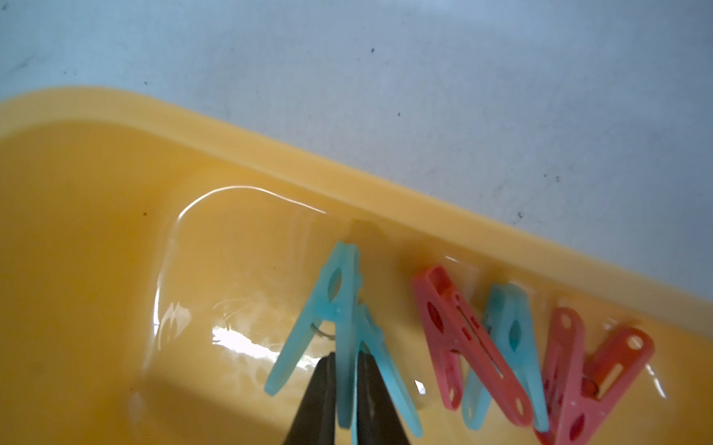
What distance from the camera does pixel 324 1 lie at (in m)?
0.104

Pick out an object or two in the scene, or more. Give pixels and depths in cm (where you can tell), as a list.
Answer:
- storage box (306, 162)
- teal clothespin (337, 294): 10.5 cm

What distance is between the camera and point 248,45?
4.20 inches

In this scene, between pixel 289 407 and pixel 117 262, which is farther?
pixel 117 262

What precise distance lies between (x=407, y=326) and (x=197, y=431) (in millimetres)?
111

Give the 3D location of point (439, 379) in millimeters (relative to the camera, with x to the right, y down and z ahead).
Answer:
(31, 56, 103)

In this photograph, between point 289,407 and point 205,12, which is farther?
point 205,12

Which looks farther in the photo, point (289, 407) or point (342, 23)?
point (342, 23)

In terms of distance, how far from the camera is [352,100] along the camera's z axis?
4.25 inches

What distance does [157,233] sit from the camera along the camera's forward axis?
4.34 inches

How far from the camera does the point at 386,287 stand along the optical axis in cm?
11.4

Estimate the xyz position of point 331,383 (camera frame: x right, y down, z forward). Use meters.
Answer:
(-0.007, 0.041, 0.073)

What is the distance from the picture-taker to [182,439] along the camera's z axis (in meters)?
0.126

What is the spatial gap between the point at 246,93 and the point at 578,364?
0.162m

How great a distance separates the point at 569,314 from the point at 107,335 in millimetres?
186

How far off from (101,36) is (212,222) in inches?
3.37

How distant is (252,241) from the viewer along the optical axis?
4.44 inches

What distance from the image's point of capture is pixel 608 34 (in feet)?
0.337
